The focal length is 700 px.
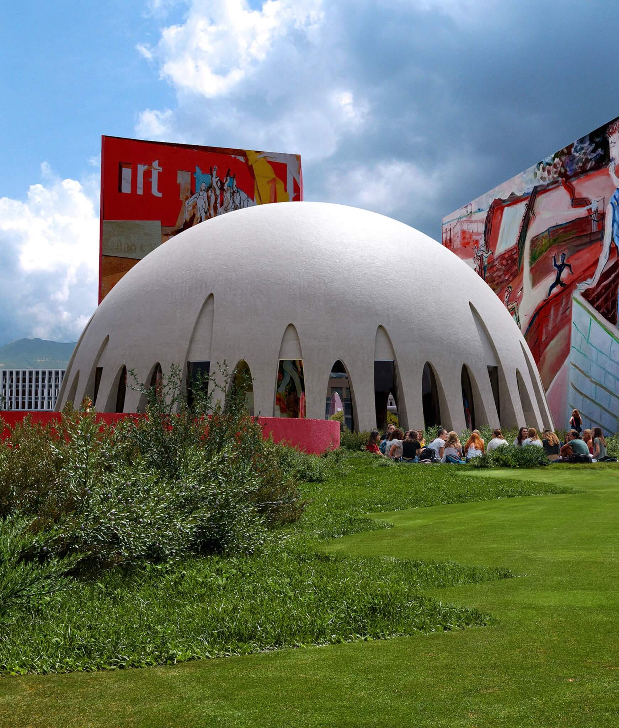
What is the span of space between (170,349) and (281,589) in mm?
19029

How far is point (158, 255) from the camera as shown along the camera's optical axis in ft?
95.1

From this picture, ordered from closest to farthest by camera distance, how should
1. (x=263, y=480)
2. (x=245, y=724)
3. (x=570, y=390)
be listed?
1. (x=245, y=724)
2. (x=263, y=480)
3. (x=570, y=390)

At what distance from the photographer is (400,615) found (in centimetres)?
555

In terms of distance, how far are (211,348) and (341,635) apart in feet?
63.9

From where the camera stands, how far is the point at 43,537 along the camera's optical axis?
6484mm

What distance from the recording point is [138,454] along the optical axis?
8922 mm

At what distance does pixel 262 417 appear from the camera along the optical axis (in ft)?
58.6

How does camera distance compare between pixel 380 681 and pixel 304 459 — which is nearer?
pixel 380 681

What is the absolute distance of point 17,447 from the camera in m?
8.19

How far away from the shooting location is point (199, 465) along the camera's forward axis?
9070 millimetres

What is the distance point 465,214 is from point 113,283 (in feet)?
96.3

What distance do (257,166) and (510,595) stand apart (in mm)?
54032

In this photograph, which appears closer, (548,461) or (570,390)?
(548,461)

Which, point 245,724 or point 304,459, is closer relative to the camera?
point 245,724

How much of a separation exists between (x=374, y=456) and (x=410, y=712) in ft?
52.1

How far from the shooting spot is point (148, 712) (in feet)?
12.5

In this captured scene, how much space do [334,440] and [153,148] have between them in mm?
39679

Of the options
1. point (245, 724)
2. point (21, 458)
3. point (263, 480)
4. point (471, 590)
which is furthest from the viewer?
point (263, 480)

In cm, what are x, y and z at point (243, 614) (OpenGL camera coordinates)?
(-54, -204, -566)

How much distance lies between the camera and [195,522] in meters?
7.91

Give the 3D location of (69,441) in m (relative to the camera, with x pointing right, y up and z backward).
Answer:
(-2.98, -0.96, -8.65)

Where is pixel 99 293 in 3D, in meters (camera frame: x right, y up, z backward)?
(-15.26, 5.11, -50.59)
